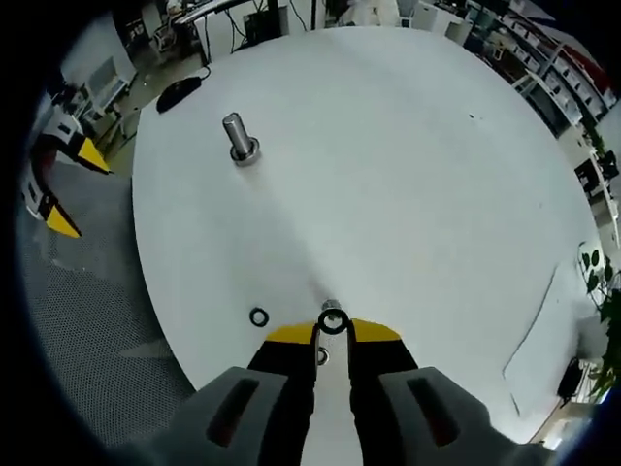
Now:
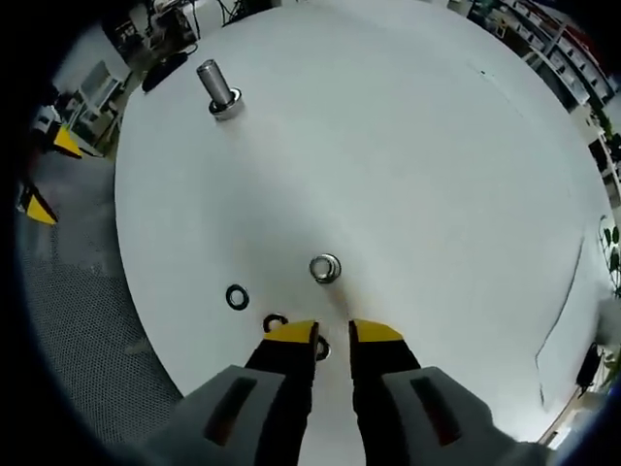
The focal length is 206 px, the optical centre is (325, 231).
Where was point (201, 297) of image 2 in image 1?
[227, 315]
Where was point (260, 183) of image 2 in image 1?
[277, 229]
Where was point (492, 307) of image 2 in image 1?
[457, 327]
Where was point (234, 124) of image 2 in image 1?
[252, 171]
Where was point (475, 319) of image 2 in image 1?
[442, 336]
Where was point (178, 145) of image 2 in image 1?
[199, 181]
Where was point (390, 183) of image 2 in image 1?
[378, 233]
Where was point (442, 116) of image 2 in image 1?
[427, 170]
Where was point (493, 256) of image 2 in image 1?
[459, 288]
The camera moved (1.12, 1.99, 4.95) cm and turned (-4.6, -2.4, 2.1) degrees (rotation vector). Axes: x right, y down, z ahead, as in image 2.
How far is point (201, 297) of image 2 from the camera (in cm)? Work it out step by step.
Same point in image 1: (227, 315)
Lens distortion: too large to triangulate
Estimated depth ≈ 13.3 cm
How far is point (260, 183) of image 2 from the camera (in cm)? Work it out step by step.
Same point in image 1: (277, 229)
Lens distortion: small
Without the rotation = (277, 229) rotated by (4.6, 2.4, -2.1) degrees = (286, 214)
Parallax in y = 214 − 183 = 31 px
Pixels from centre = 214 − 231 = -17 px
Depth = (focal length × move down − pixels from centre × move ahead) / parallax = (206 × 1.99 − (-17) × 4.95) / 31 = (409.94 − (-84.15)) / 31 = 494.09 / 31 = 15.9 cm
